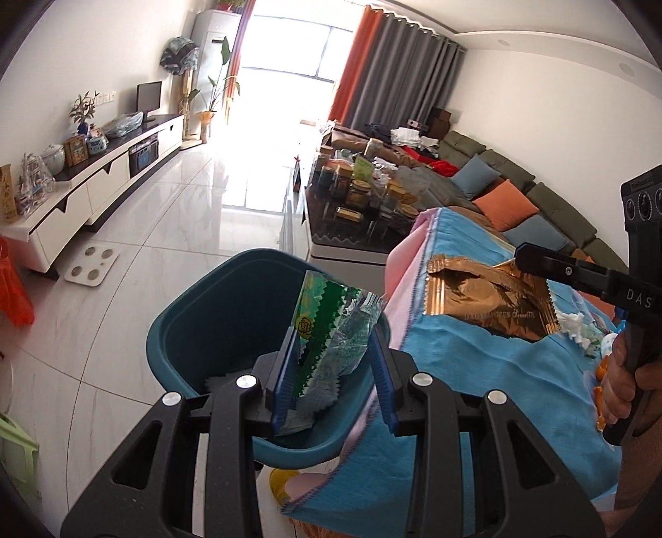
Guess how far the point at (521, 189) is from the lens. 167.4 cm
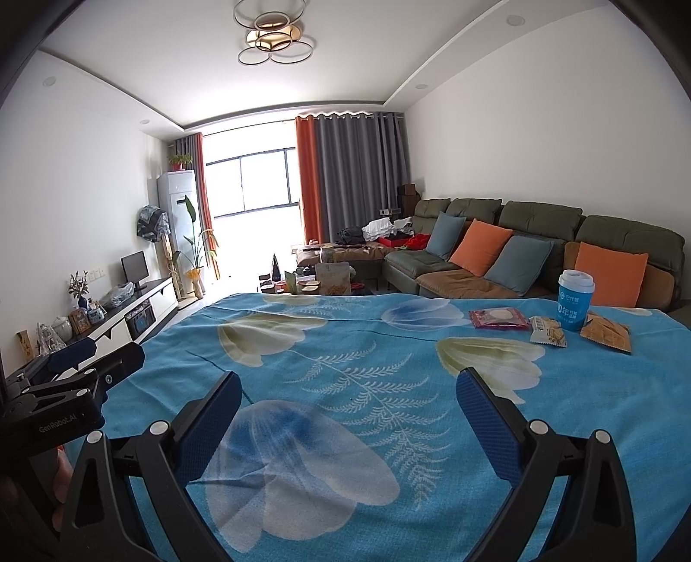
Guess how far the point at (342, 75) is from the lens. 211.9 cm
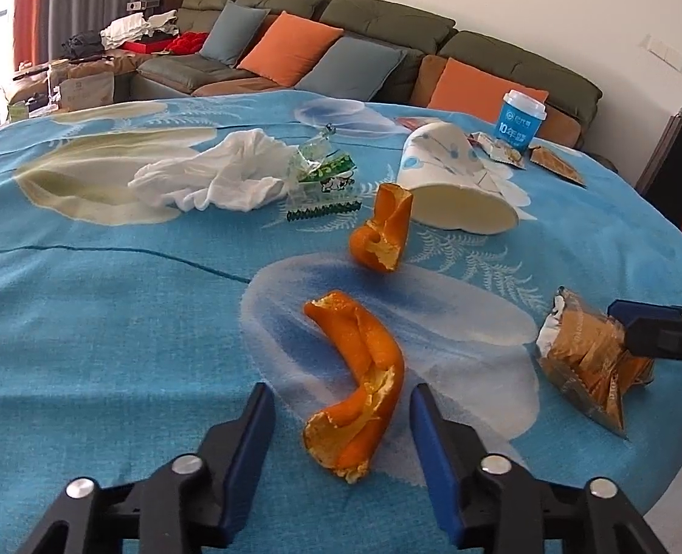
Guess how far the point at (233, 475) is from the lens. 7.2 cm
